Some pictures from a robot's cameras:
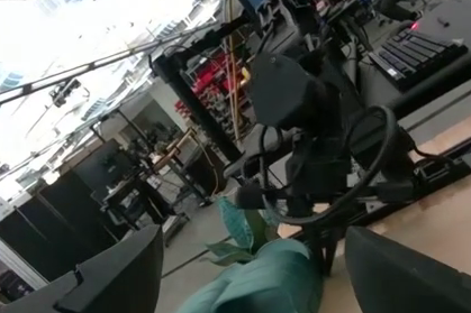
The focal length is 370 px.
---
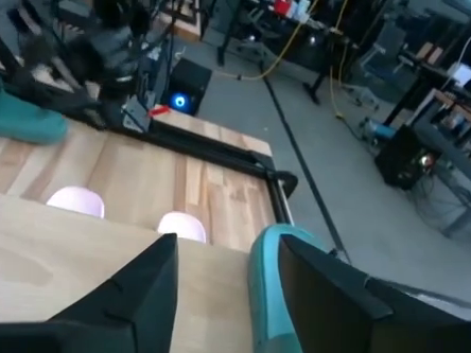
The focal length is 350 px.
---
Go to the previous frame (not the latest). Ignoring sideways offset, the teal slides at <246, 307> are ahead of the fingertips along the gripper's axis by 24.5 cm.
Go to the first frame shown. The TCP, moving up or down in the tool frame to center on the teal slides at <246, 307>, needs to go 22.9 cm down.
